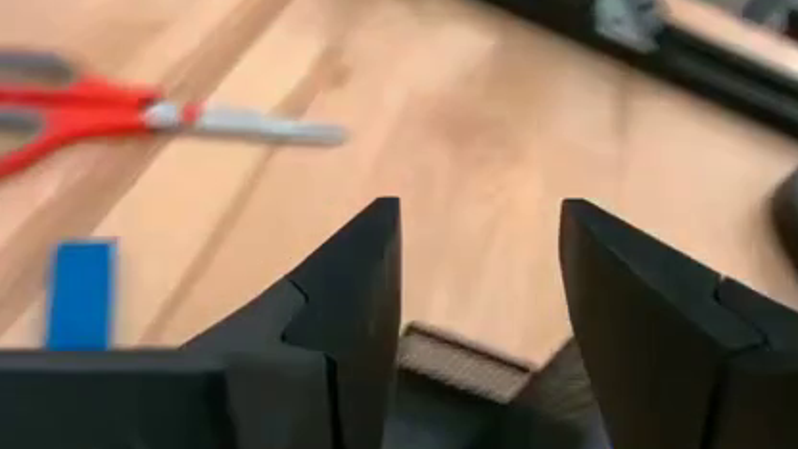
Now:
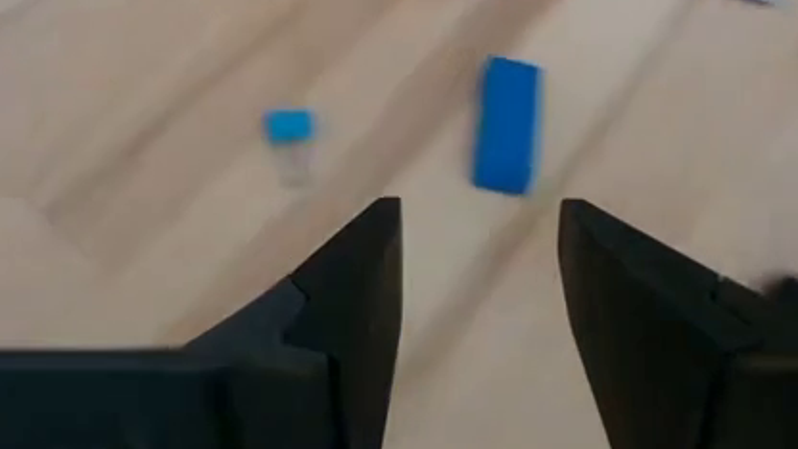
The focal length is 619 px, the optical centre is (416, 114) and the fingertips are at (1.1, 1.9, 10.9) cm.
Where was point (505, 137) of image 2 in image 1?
[78, 312]
